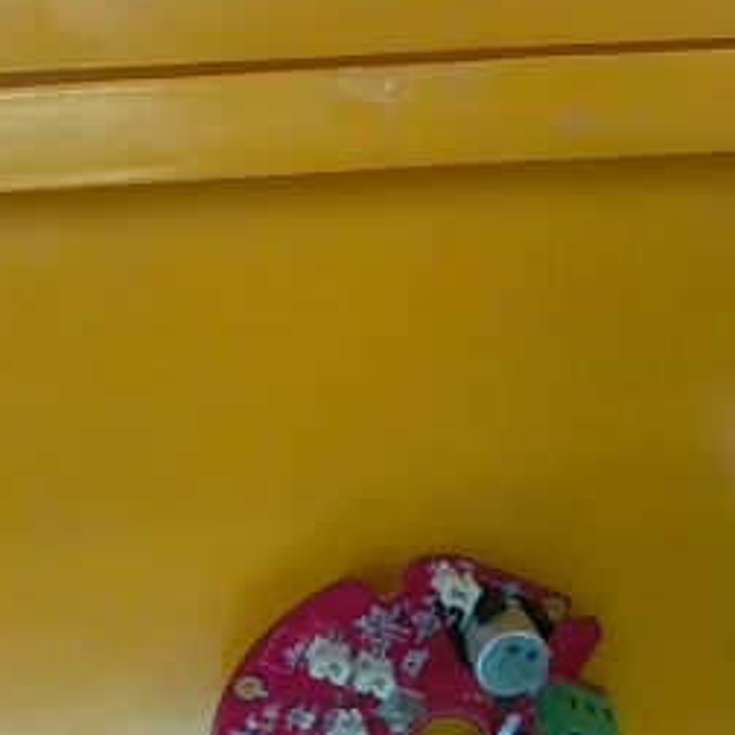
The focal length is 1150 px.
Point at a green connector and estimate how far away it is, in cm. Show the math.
Position in the image: (581, 721)
Endpoints: (538, 721), (613, 721)
Size in the image = 613 − 538 = 75 px
Physical size ≈ 1.7 cm
Depth = focal length × physical size / size in the image = 1150 × 1.7 / 75 = 26.1 cm
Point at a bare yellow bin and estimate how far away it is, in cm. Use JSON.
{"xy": [150, 68], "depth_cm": 16.4}
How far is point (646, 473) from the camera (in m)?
0.253
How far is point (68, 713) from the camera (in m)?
0.264
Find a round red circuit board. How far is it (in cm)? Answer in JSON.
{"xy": [328, 727], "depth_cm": 25.3}
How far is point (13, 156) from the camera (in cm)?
16.6
